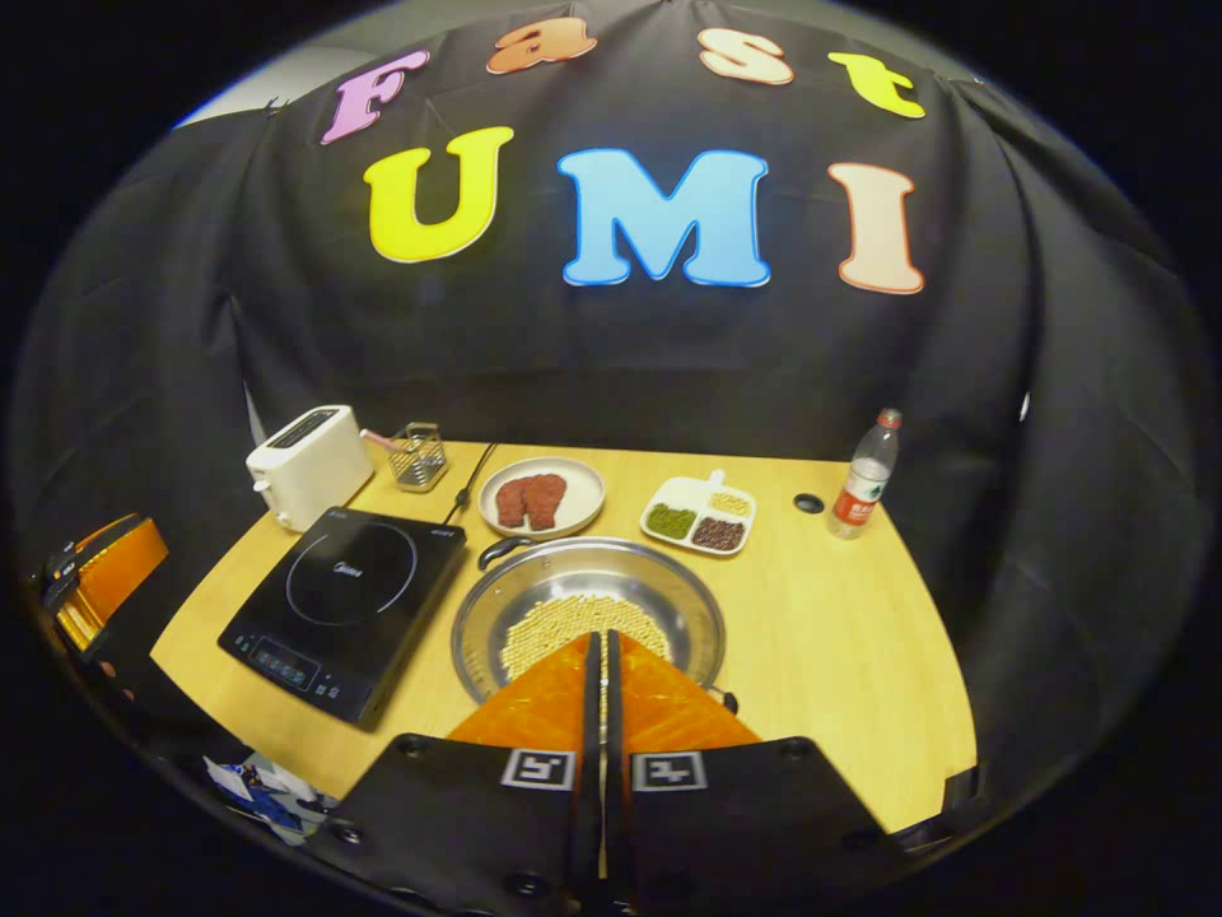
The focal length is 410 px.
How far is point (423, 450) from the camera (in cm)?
71.3
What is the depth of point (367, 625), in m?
0.37
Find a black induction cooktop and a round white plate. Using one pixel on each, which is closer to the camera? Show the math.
Black induction cooktop: at (322, 628), depth: about 35.0 cm
Round white plate: at (583, 494), depth: about 67.6 cm
Depths: 35.0 < 67.6
Answer: black induction cooktop
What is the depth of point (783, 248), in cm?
55.1
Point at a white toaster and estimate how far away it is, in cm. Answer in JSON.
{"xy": [311, 469], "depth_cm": 55.5}
